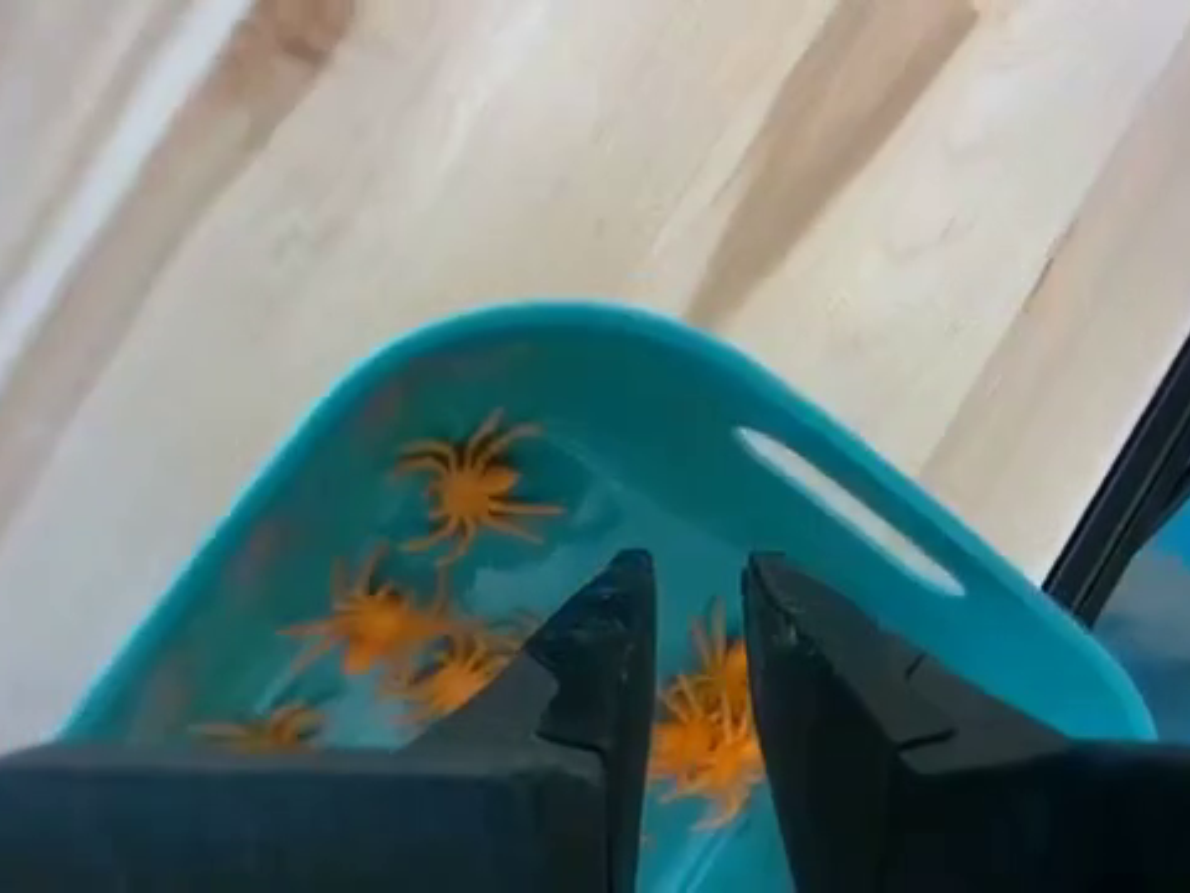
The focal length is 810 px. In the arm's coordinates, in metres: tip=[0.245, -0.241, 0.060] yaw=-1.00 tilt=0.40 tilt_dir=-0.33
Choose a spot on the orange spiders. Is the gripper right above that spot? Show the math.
Orange spiders: at (464, 484)
Where the gripper would land: (585, 512)
Gap right in the image ≈ -0.025 m
Gap up in the image ≈ 0.007 m
Image right, in the arm's axes = (cos(yaw), sin(yaw)) = (cos(-1.00), sin(-1.00)) = (0.540, -0.841)
Image up, in the arm's axes = (-sin(yaw), cos(yaw)) = (0.841, 0.540)
Move = gap right * image right + gap up * image up = -0.025 * (0.540, -0.841) + 0.007 * (0.841, 0.540) = (-0.008, 0.025) m
Goal = tip + move = (0.245, -0.241) + (-0.008, 0.025) = (0.237, -0.216) m
Length of the move = sqrt((-0.008)^2 + 0.025^2) = 0.026 m
Lined up (within 0.02 m)? 0.026 >= 0.02, so no
